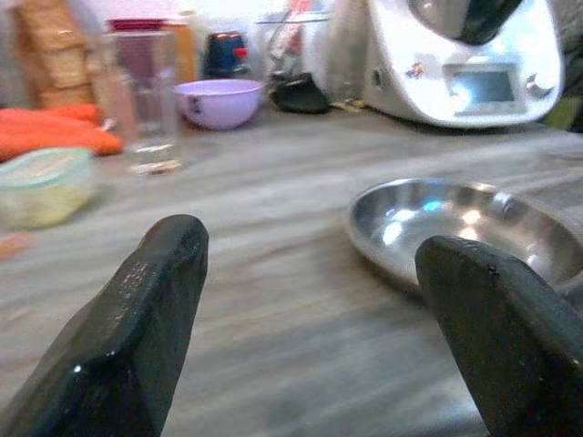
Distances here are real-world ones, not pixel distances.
[INFO] distance between pixel (301, 305) and pixel (192, 198): 190 millimetres.
[INFO] pixel (192, 198) observed depth: 370 millimetres.
[INFO] pixel (426, 267) distance to camera: 102 millimetres.
[INFO] pixel (203, 141) distance from lens: 540 millimetres.
[INFO] estimated depth of pixel (301, 305): 231 millimetres.
